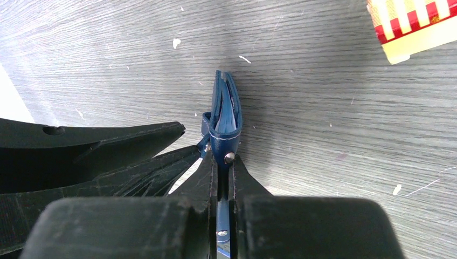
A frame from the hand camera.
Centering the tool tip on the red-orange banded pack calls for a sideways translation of 70 millimetres right.
